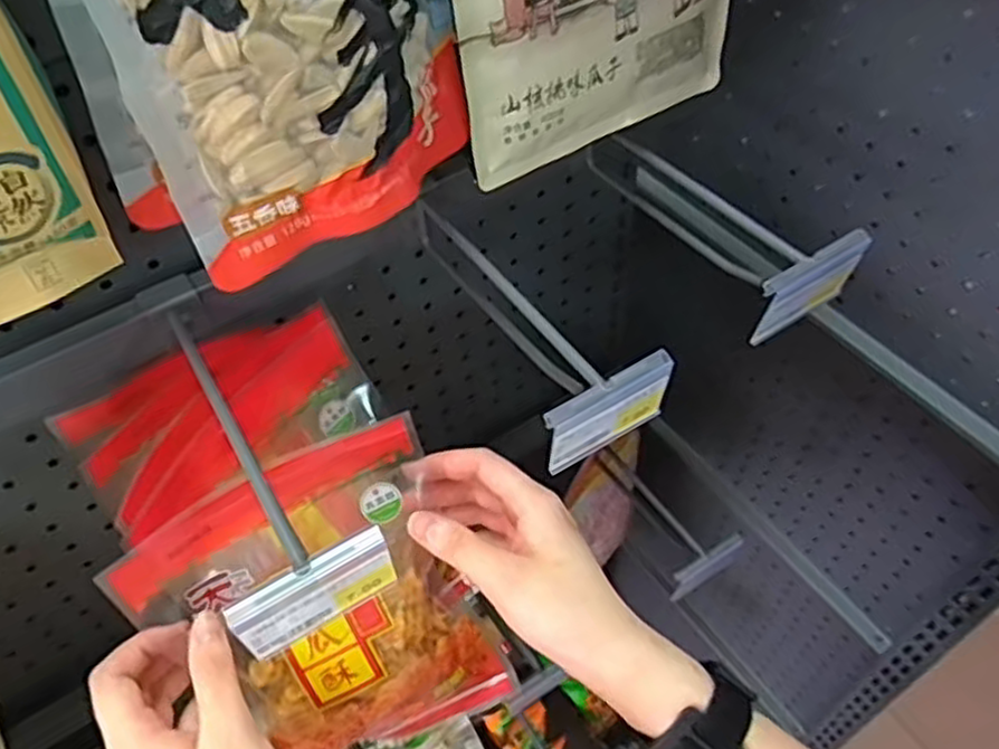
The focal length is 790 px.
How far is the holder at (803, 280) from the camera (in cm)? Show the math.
Opposite edges: (749, 344), (868, 232)
Real size ≈ 7.9 cm
Apparent size = √((868 − 749)² + (344 − 232)²) = 163 px
Distance from the camera = focal length × real size / apparent size = 790 × 7.9 / 163 = 38.3 cm
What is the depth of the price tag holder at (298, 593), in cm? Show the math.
Opposite edges: (235, 638), (389, 549)
Real size ≈ 6.7 cm
Apparent size = √((389 − 235)² + (638 − 549)²) = 178 px
Distance from the camera = focal length × real size / apparent size = 790 × 6.7 / 178 = 29.7 cm
